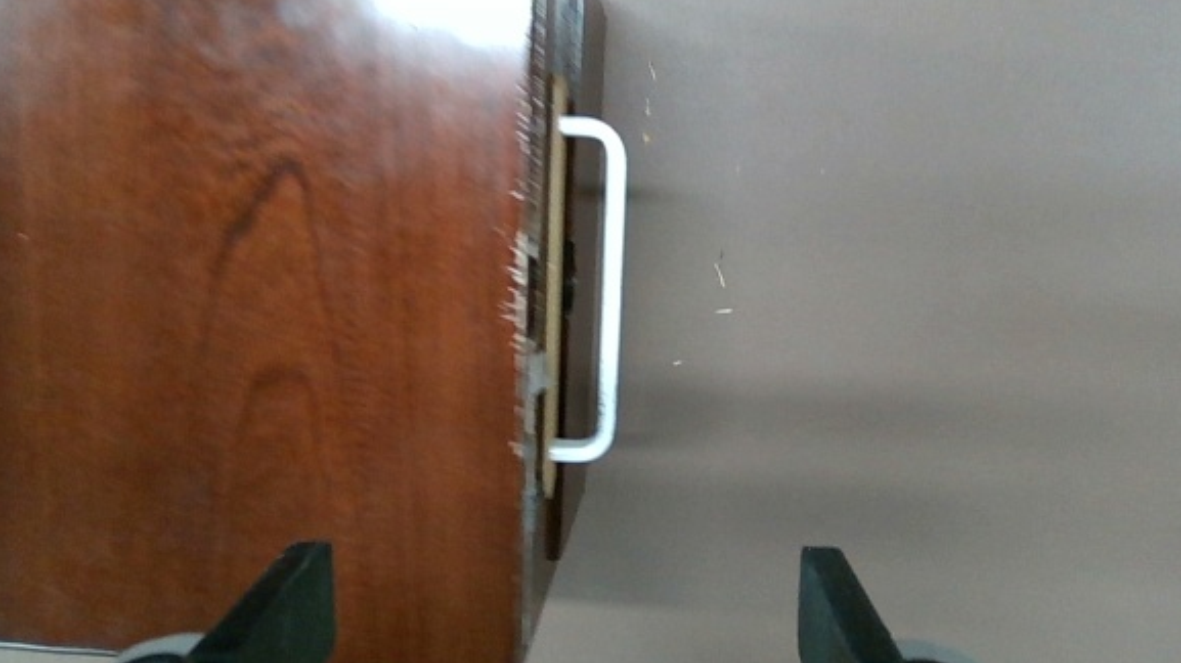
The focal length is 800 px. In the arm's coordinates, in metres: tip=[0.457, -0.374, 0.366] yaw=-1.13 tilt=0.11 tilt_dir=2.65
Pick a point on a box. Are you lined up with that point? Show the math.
Box: pixel (246, 258)
Going straight down, the gripper lands at: (651, 272)
Error right in the image ≈ -0.160 m
Error up in the image ≈ 0.041 m
Image right, in the arm's axes = (cos(yaw), sin(yaw)) = (cos(-1.13), sin(-1.13)) = (0.427, -0.904)
Image up, in the arm's axes = (-sin(yaw), cos(yaw)) = (0.904, 0.427)
Move = error right · image right + error up · image up = -0.160 · (0.427, -0.904) + 0.041 · (0.904, 0.427) = (-0.031, 0.162) m
New position = tip + move = (0.457, -0.374) + (-0.031, 0.162) = (0.426, -0.212) m
Length of the move = √((-0.031)² + 0.162²) = 0.165 m
Lined up (within 0.02 m)? 0.165 ≥ 0.02, so no
